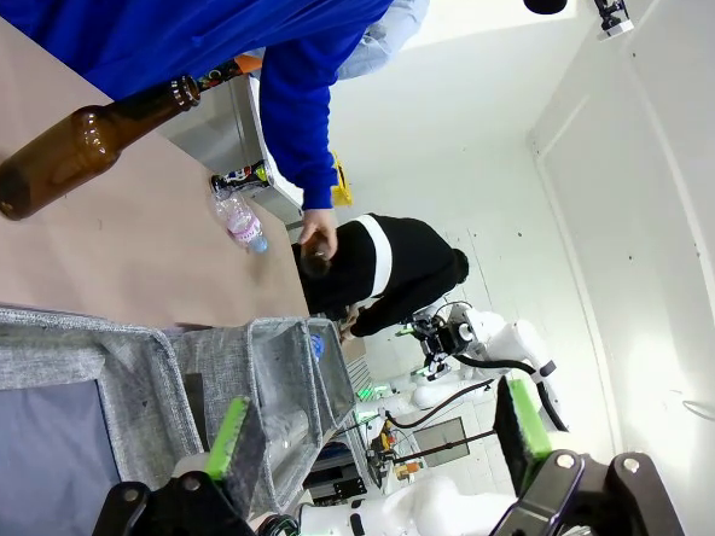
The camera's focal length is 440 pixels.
Is the spot at column 311, row 74 set back farther from the camera than the spot at column 18, row 510?
=> yes
Which one is deeper in the image, the spot at column 528, row 123 or the spot at column 453, row 432? Tell me briefly.
=> The spot at column 528, row 123 is the more distant one.
In this photo, does the spot at column 69, row 471 lie less than 500 mm from the point the shot was taken from?
=> yes
Compute the depth of the spot at column 60, row 497 in camera coordinates. (Unit: mm) Tell me briefly.
=> The spot at column 60, row 497 sits about 246 mm away.
Depth reading at the spot at column 474, row 193 (mm)? Tell me briefly.
=> Somewhere near 3685 mm.
Distance from the spot at column 18, row 510 to the spot at column 453, row 432 (mm)? Tell me briefly.
=> Roughly 2743 mm in a straight line.
